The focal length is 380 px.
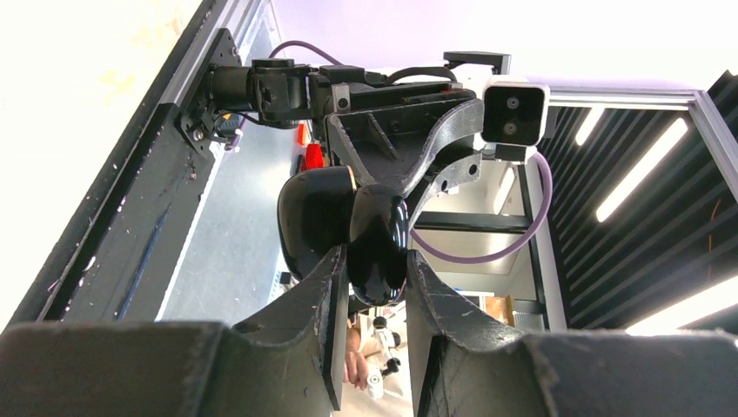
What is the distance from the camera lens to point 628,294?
3015mm

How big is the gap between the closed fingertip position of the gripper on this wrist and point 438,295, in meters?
0.055

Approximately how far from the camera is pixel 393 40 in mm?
787

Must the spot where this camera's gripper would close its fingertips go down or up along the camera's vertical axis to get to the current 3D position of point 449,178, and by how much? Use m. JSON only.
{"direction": "up", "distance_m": 0.039}

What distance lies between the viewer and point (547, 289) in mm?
4052

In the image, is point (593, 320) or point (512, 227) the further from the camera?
point (512, 227)

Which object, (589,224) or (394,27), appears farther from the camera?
(589,224)

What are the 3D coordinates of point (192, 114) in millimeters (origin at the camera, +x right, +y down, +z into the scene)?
(-232, -120, 476)

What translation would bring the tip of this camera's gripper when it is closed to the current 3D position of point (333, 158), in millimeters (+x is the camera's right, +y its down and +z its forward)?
(-24, -49, 73)

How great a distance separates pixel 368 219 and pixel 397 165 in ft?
0.234

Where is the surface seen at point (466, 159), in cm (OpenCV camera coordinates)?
(6.0, -3.3, 25.0)

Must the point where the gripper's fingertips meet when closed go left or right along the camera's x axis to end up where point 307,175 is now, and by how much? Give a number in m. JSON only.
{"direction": "left", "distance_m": 0.026}

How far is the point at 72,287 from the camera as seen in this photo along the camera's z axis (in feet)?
1.058

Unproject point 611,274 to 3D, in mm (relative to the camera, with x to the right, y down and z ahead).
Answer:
(2040, 575, 3221)

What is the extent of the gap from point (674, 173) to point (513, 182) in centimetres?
226.7

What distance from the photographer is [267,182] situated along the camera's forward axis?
0.763m

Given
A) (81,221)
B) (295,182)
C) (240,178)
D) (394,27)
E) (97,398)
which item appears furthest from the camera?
(394,27)

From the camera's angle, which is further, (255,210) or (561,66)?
(561,66)

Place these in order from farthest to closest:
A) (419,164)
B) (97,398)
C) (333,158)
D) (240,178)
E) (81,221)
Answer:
(240,178) → (81,221) → (333,158) → (419,164) → (97,398)

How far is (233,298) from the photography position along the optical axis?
2.061ft

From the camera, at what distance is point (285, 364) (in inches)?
1.87

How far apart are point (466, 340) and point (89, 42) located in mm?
408

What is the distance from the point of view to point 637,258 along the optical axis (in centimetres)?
294.9

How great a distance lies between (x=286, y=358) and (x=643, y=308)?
3.569m

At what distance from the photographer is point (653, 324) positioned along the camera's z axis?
8.607ft

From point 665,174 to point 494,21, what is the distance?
2712mm

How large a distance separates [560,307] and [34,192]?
14.560ft
